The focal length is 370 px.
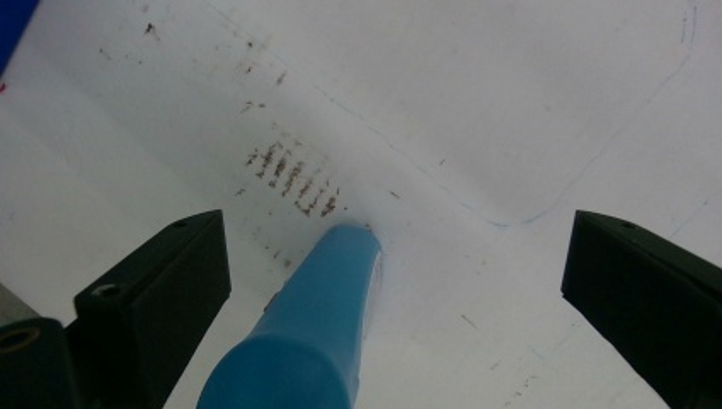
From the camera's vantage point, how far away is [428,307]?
0.889ft

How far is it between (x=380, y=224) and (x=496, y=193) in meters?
0.082

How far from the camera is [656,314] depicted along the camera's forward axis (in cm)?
7.1

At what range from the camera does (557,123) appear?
238 millimetres

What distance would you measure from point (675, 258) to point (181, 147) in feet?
0.938

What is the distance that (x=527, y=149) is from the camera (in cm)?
24.3

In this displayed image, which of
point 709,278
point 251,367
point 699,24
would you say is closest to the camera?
point 709,278

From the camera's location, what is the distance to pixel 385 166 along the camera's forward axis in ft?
0.844

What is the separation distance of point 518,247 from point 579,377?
0.350 ft

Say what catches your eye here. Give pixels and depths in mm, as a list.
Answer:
- blue bottle (310,329): 127 mm

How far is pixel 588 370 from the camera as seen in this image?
0.262 meters

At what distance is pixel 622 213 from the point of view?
0.242 meters

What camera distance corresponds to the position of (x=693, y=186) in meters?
0.233

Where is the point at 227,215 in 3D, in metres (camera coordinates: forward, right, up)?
(0.279, -0.100, -0.009)

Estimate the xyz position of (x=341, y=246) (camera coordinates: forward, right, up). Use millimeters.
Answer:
(223, -11, -25)

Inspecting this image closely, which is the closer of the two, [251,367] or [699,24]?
[251,367]

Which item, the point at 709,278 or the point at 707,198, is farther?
the point at 707,198

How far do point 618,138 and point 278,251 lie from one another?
24.4cm
